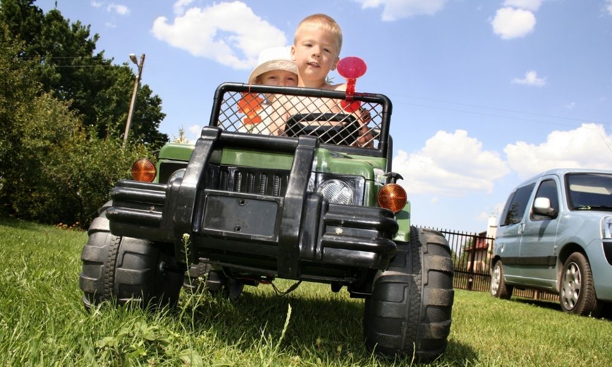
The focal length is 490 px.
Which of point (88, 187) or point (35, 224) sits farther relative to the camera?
point (88, 187)

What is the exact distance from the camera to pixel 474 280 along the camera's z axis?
1389cm

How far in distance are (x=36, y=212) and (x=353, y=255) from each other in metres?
20.6

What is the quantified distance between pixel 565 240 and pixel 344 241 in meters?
5.59

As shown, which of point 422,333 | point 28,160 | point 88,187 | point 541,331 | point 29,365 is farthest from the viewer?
point 88,187

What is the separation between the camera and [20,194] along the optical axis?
19.8 metres

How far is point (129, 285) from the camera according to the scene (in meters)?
2.71

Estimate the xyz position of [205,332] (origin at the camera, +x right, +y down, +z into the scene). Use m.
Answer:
(-0.52, 0.78, 2.59)

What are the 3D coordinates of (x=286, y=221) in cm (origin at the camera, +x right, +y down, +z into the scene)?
(-9, 17, 217)

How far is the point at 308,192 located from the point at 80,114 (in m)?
36.0

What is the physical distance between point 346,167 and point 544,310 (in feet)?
18.1

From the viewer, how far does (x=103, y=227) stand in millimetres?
2803

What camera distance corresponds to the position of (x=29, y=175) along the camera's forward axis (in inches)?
599

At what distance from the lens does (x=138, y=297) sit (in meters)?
2.75

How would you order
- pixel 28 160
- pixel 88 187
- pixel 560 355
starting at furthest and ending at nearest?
pixel 88 187 > pixel 28 160 > pixel 560 355

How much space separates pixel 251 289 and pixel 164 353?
295 cm

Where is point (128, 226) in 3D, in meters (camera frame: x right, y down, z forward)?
(-0.87, 0.21, 2.41)

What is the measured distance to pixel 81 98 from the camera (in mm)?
36250

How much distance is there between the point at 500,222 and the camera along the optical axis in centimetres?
920

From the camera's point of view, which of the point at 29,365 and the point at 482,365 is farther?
the point at 482,365

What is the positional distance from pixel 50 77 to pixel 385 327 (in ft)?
120

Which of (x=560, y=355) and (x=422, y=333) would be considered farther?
(x=560, y=355)

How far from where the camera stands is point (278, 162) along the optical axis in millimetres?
2641
